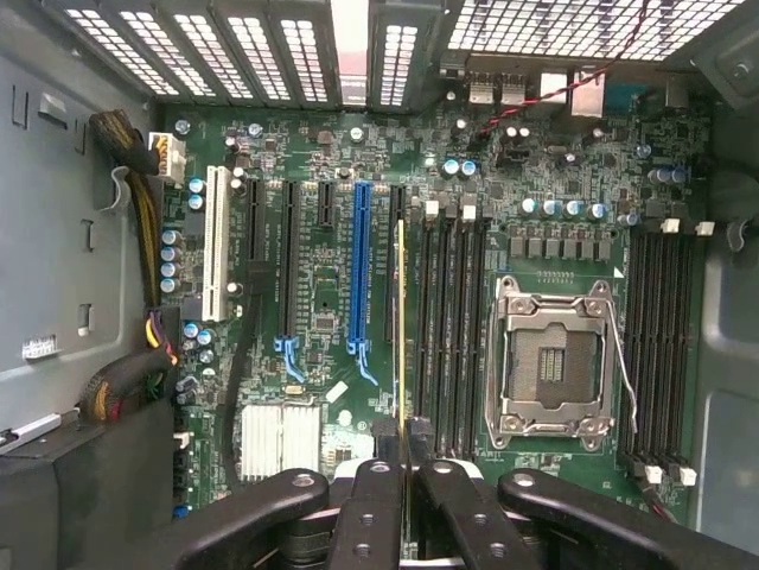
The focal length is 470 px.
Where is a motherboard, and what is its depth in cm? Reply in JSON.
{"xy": [425, 266], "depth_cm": 27.3}
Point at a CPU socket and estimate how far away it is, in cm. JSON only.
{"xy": [549, 341], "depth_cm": 27.5}
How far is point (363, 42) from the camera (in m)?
0.190
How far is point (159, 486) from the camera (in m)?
0.236
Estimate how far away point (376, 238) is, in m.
0.273
